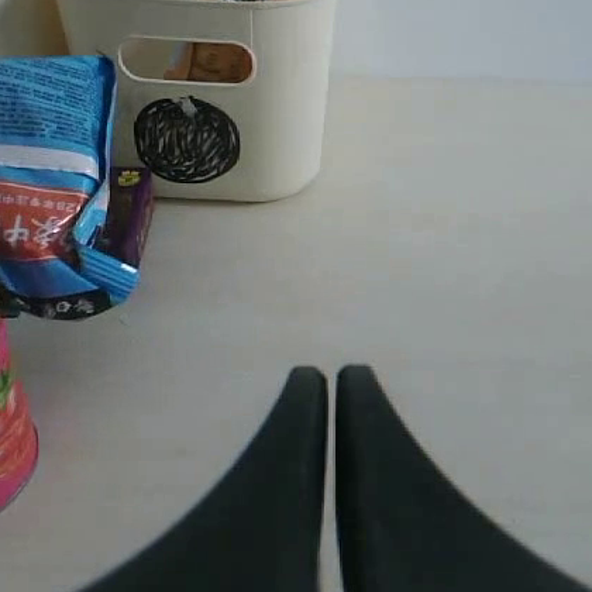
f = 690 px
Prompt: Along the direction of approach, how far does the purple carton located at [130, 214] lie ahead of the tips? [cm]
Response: 28.8

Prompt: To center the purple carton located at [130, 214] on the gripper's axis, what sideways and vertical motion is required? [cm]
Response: 12.1 left; 6.4 down

